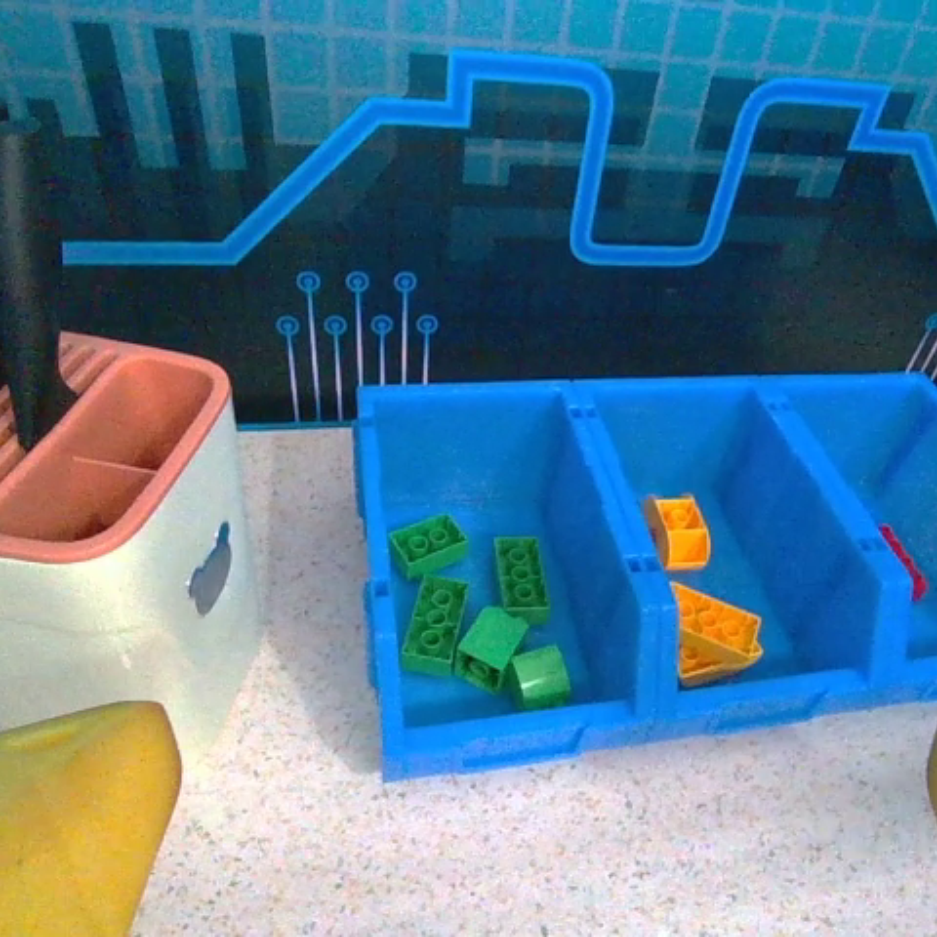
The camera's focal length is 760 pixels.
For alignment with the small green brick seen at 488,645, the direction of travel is left.
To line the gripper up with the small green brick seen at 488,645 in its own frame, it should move 4 cm left and 24 cm down.
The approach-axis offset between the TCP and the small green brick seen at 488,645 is 30 cm.
